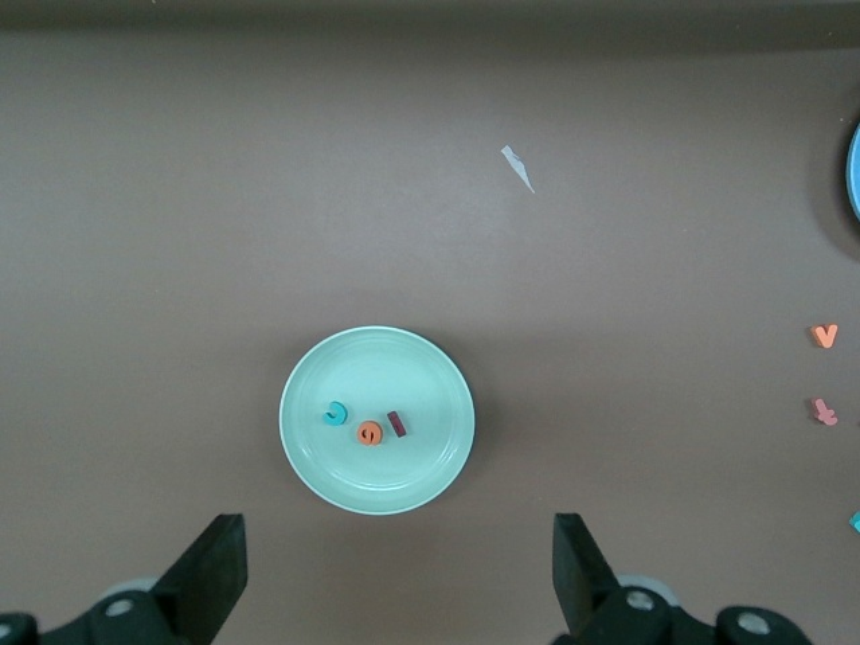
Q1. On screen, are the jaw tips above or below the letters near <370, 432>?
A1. below

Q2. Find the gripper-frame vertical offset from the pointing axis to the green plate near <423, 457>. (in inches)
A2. down 4.2 inches

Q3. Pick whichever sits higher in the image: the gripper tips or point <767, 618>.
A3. the gripper tips

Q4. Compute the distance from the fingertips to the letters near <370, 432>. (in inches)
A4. ~15.0 inches

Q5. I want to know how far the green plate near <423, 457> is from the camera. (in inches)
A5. ~21.5 inches

